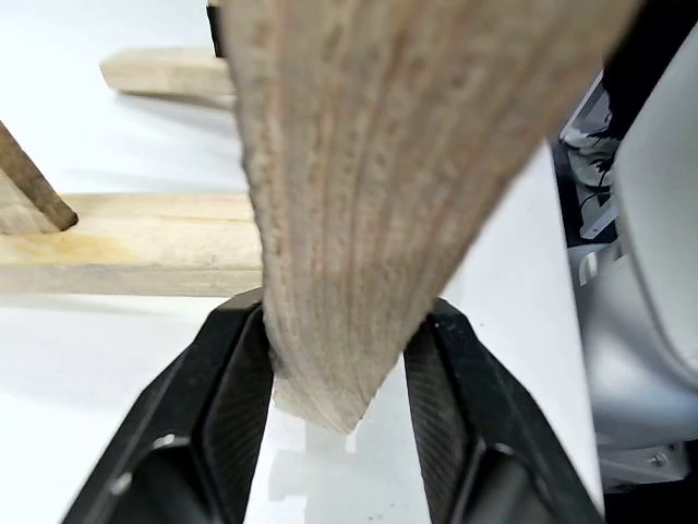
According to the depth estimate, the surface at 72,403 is 132 mm from the camera.
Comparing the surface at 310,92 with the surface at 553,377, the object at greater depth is the surface at 553,377.
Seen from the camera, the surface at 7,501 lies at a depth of 114 mm.
